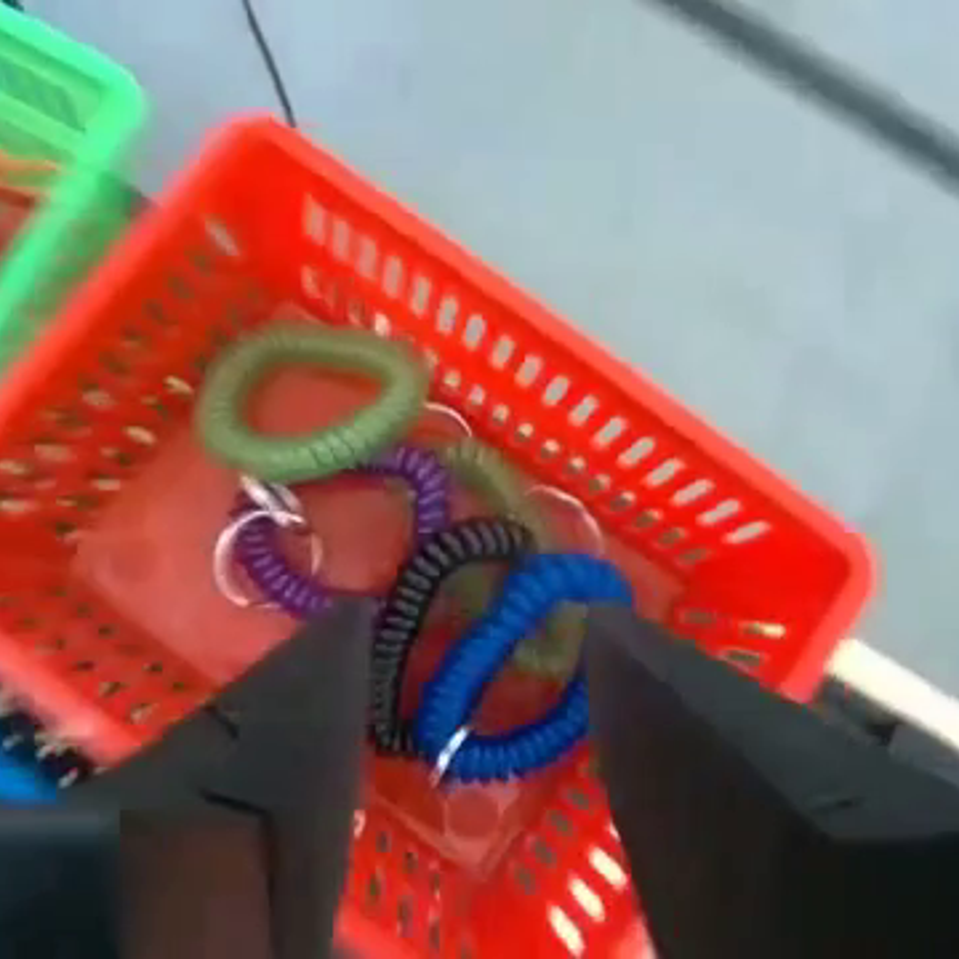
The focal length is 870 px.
For the next grasp on the red basket near x=736, y=520, shift left or shift right? Right.
How far must the jaws travel forward to reach the level of the red basket near x=736, y=520? 6.4 centimetres.
